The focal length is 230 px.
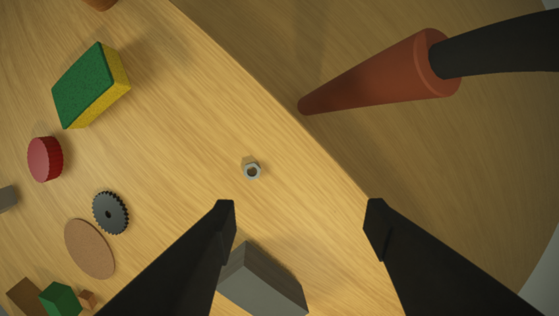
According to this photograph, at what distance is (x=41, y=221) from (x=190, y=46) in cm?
36.1

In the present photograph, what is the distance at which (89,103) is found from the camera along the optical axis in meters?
0.168

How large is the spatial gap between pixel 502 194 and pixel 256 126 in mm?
2199

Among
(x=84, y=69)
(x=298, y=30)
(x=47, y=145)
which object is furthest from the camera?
(x=298, y=30)

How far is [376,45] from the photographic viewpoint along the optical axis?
100.7 centimetres

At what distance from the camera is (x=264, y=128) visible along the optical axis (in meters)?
0.227

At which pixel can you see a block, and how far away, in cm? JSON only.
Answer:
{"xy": [260, 285], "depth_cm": 19.8}

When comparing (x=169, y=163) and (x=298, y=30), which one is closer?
(x=169, y=163)

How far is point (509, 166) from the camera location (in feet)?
4.041

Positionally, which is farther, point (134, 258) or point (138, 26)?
point (134, 258)

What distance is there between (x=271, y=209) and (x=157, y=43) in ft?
0.726

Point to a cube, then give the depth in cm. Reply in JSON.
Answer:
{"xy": [65, 297], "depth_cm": 21.1}

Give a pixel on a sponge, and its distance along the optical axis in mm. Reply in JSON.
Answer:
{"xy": [89, 86], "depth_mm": 165}

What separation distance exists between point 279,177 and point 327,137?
0.856 metres

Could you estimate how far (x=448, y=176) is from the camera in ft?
3.805

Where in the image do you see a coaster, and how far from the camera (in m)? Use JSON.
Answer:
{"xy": [89, 249], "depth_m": 0.224}

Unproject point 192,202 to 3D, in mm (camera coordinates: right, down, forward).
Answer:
(-93, 48, 232)

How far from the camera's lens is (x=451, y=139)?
3.692 ft

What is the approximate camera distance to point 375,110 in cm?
105.6

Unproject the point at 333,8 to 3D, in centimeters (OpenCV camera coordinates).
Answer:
(27.4, -75.1, 96.2)

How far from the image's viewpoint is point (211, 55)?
21.2cm

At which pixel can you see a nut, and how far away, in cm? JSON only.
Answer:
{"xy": [250, 176], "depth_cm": 22.6}

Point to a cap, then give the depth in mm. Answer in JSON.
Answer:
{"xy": [45, 158], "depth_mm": 178}
